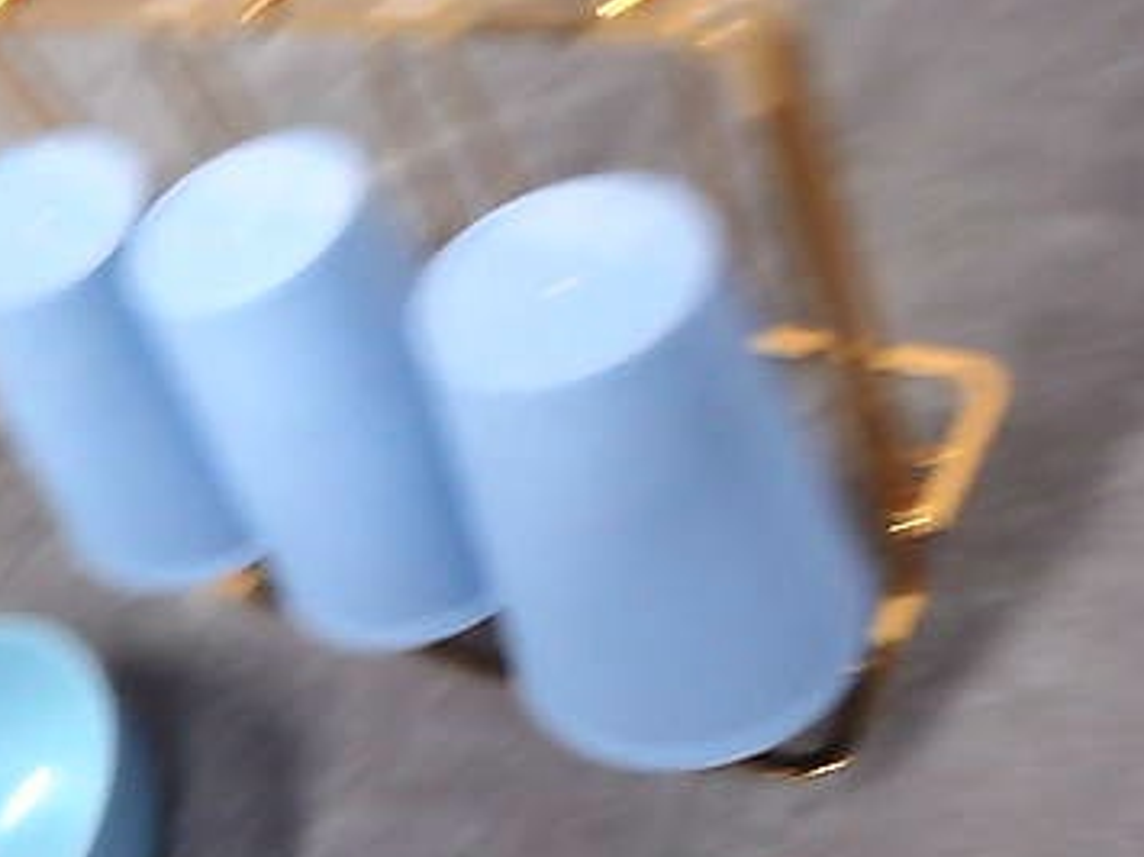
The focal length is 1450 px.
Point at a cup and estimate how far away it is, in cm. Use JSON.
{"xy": [671, 552], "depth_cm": 27.5}
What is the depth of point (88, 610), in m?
0.485
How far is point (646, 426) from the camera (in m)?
0.256
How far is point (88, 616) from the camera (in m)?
0.483
